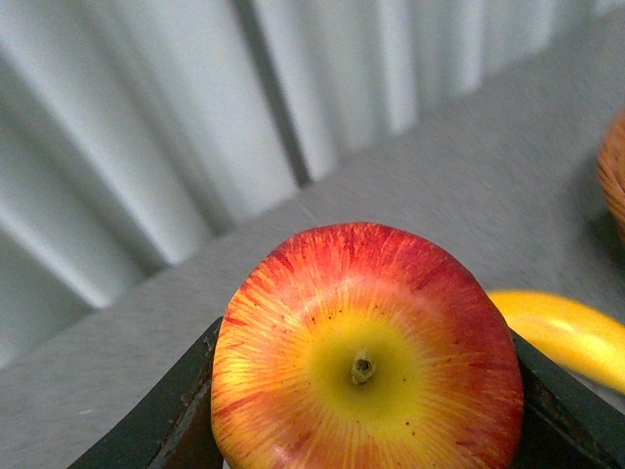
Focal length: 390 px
How far away from the viewer does the point at (216, 55) sit? Report lengths in cm. Digits only.
=> 32.0
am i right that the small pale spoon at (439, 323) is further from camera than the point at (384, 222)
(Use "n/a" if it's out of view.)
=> n/a
Point to the apple, then give the depth in cm. (Use "n/a" if it's out of view.)
=> (366, 353), 7.2 cm
Find which of the point at (519, 21) and the point at (316, 320) lies farther from the camera.
=> point at (519, 21)
